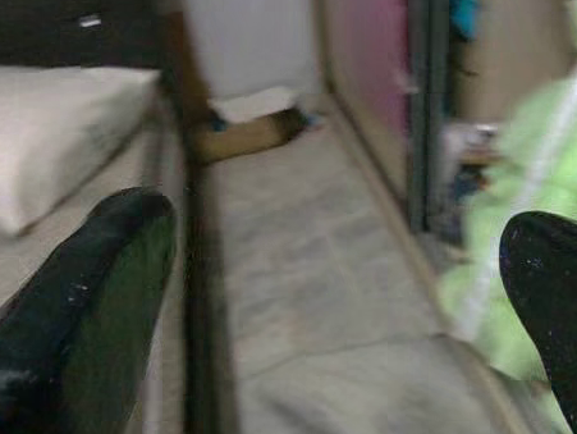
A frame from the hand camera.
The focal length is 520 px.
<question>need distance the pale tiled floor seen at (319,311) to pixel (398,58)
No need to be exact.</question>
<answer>about 53 cm</answer>
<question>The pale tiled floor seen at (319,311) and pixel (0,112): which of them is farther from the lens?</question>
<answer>the pale tiled floor seen at (319,311)</answer>
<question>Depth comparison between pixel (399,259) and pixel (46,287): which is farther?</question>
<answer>pixel (399,259)</answer>
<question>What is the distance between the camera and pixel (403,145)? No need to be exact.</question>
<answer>about 103 cm</answer>
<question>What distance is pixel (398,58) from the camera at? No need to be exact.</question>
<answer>about 94 cm</answer>
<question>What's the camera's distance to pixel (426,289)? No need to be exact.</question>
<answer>about 106 cm</answer>
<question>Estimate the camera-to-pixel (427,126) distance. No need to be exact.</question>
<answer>about 94 cm</answer>
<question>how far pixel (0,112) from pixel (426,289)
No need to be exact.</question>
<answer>about 83 cm</answer>
